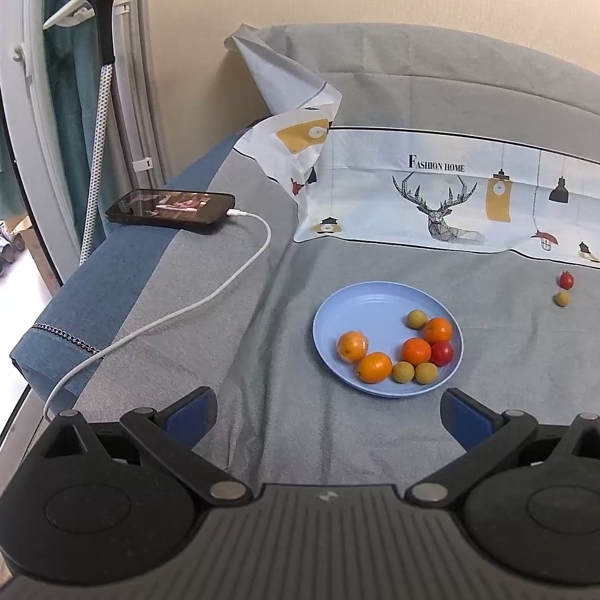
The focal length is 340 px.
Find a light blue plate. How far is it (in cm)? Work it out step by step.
Pixel: (375, 309)
Opposite edges: (317, 310), (457, 367)
Size in pixels = √((457 - 317)² + (367 - 310)²) = 151 px
Real size ≈ 19.7 cm
Distance = focal length · real size / size in pixels = 340 · 19.7 / 151 = 44.4 cm
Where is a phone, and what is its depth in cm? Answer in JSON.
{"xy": [195, 211], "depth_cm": 36.0}
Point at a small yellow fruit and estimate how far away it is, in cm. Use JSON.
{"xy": [415, 319], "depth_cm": 46.1}
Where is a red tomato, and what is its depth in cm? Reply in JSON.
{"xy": [441, 351], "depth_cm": 41.1}
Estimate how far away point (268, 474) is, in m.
0.302
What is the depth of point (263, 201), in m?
0.471
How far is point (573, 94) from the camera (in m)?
0.525
